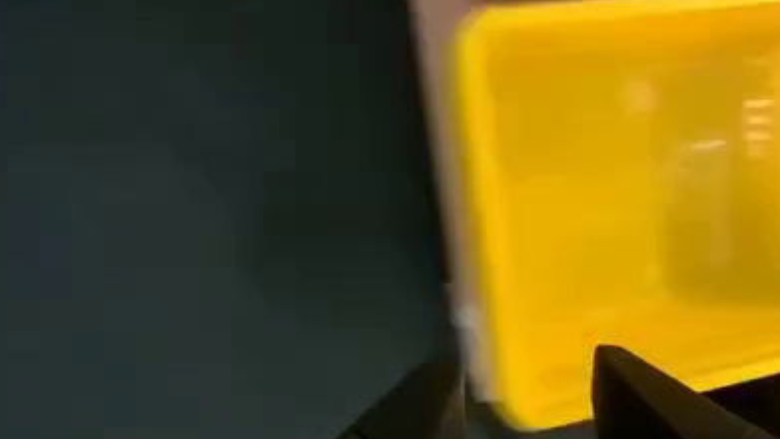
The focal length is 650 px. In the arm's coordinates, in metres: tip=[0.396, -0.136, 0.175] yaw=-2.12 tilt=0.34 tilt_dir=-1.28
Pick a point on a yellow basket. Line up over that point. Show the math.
Yellow basket: at (707, 178)
Going straight down, the gripper lands at: (411, 273)
Offset right in the image ~ 0.138 m
Offset up in the image ~ 0.043 m
Image right, in the arm's axes = (cos(yaw), sin(yaw)) = (cos(-2.12), sin(-2.12)) = (-0.522, -0.853)
Image up, in the arm's axes = (-sin(yaw), cos(yaw)) = (0.853, -0.522)
Move = offset right * image right + offset up * image up = 0.138 * (-0.522, -0.853) + 0.043 * (0.853, -0.522) = (-0.035, -0.140) m
Goal = tip + move = (0.396, -0.136) + (-0.035, -0.140) = (0.361, -0.276) m
Length of the move = sqrt((-0.035)**2 + (-0.140)**2) = 0.144 m
Already lined up (within 0.02 m)? 0.144 >= 0.02, so no
